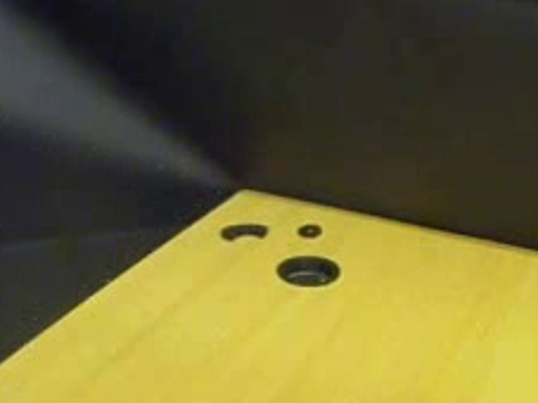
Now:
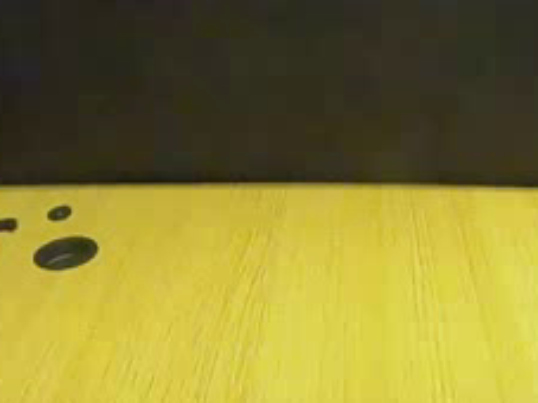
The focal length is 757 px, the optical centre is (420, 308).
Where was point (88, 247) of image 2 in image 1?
[331, 269]
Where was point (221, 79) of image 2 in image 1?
[496, 136]
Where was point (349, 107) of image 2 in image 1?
out of view
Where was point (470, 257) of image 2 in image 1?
out of view
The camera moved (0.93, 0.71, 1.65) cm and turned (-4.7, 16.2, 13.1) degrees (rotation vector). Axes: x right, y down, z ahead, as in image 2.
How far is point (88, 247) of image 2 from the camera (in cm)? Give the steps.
In image 1: (331, 269)
Lens distortion: too large to triangulate
Depth by eye: about 58.1 cm
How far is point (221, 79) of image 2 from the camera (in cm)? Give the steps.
In image 1: (496, 136)
Lens distortion: too large to triangulate
Depth by eye: about 57.2 cm
